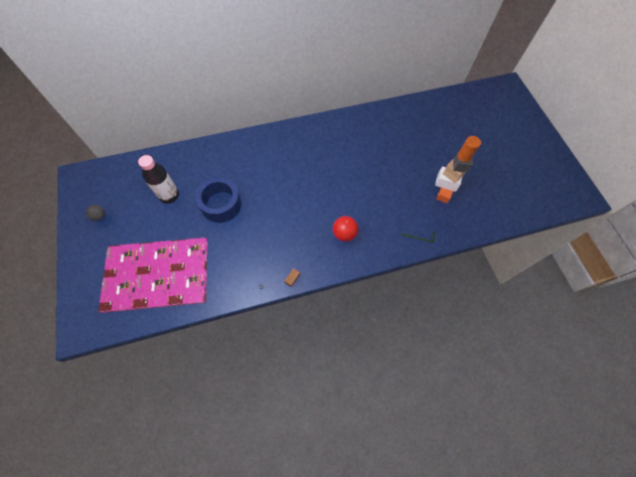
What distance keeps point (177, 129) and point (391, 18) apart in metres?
0.777

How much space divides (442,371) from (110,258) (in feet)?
3.841

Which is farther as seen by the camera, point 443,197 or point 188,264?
point 443,197

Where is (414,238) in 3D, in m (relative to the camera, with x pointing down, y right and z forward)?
(-0.001, 0.239, 0.887)

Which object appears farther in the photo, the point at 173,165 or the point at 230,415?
the point at 230,415

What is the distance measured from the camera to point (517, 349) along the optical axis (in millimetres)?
1388

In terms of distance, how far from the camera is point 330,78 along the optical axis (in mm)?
1223

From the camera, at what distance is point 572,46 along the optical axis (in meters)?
0.929

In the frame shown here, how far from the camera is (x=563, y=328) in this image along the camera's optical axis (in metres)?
1.424

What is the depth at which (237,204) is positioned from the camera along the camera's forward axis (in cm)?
88.0

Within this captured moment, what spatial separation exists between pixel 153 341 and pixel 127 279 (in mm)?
660

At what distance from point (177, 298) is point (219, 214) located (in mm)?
215

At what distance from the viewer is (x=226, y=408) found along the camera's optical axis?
1285 mm

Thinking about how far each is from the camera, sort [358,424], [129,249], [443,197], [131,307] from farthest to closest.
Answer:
[358,424]
[443,197]
[129,249]
[131,307]

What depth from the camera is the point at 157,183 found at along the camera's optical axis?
0.834 metres

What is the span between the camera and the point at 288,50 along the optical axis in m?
1.083

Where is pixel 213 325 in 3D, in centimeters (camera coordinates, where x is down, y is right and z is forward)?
(34.0, -41.0, 140.5)
